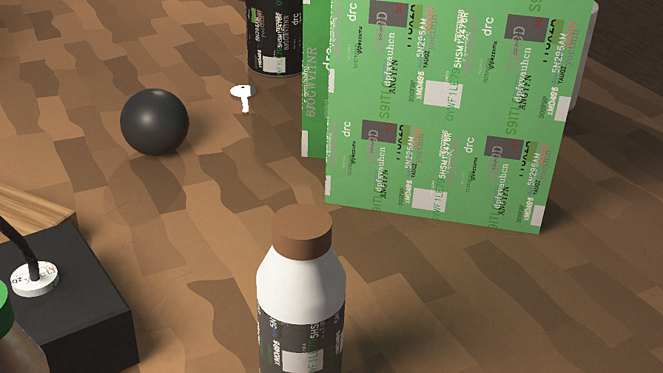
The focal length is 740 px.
**Question:** distance camera the key at pixel (243, 95)
**Answer:** ~0.724 m.

**Question:** What's the distance from my viewpoint to the bottle at pixel (300, 295)?
**Answer:** ~0.366 m.

**Question:** Estimate the true distance between the spot at (283, 254) and the spot at (152, 118).
**Answer:** ~0.276 m.

